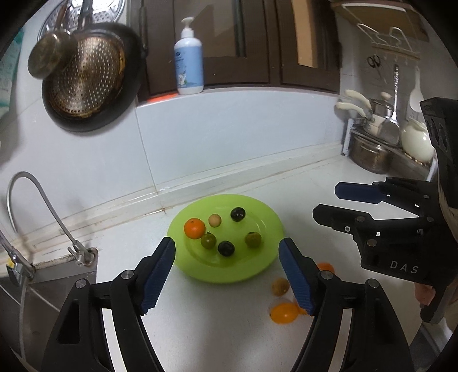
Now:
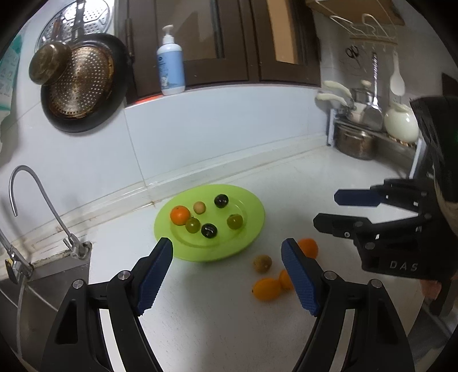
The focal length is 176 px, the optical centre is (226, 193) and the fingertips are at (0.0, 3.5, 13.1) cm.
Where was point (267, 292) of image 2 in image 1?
[283, 315]
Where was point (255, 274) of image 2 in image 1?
[273, 298]
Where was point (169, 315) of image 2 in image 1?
[185, 335]
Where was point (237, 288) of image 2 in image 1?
[254, 311]
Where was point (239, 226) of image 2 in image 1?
[257, 245]
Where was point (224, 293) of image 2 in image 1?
[241, 315]
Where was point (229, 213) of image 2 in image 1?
[247, 229]
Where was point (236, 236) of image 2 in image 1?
[255, 256]
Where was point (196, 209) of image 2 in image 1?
[211, 222]
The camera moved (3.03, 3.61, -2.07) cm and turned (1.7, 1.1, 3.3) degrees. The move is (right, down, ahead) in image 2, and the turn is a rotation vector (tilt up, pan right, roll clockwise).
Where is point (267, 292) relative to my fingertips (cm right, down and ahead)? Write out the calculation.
Same point in image 1: (283, 315)
Lens distortion: too large to triangulate
Depth ≈ 19.5 cm
Right of the camera ≈ 5.1 cm
Down from the camera ≈ 12.6 cm
Offset = (right, down, depth) - fingertips = (5.1, 12.6, 19.5) - (0.0, 3.5, 13.1) = (5.1, 9.1, 6.4) cm
Between the fingers? no
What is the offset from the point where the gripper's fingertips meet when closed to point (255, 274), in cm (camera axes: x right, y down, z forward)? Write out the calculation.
Same point in image 1: (273, 298)
Lens distortion: too large to triangulate
Depth ≈ 24.3 cm
Right of the camera ≈ 4.3 cm
Down from the camera ≈ 12.2 cm
Offset = (right, down, depth) - fingertips = (4.3, 12.2, 24.3) - (0.0, 3.5, 13.1) = (4.3, 8.7, 11.2) cm
Between the fingers? no
